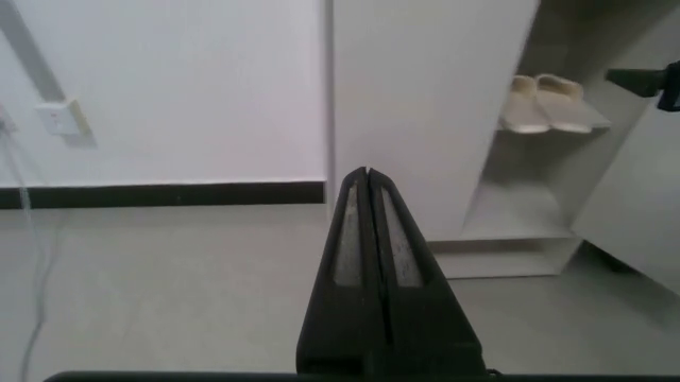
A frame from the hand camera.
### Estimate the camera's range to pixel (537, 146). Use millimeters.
701 millimeters

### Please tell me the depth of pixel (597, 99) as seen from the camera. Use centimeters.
53.5 centimeters

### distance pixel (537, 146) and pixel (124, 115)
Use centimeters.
81.7 centimeters

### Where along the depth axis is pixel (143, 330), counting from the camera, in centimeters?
58.7 centimeters

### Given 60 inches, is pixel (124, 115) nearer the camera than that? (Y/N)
Y

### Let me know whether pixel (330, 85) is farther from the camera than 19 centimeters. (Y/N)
Y

